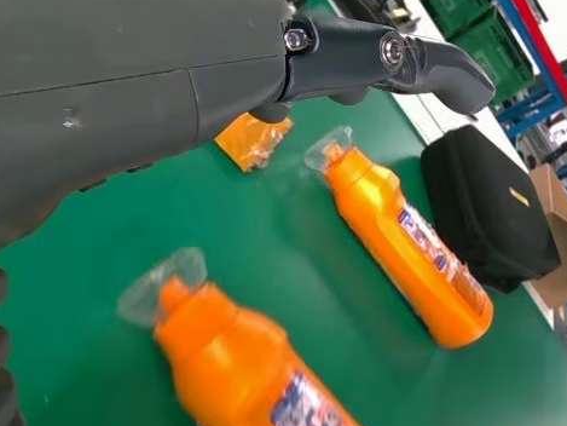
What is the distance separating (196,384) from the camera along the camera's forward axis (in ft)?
0.97

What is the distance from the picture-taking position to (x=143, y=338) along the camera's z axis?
330 mm

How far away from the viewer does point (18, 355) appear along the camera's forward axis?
27.8 centimetres

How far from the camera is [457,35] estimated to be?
2241 mm
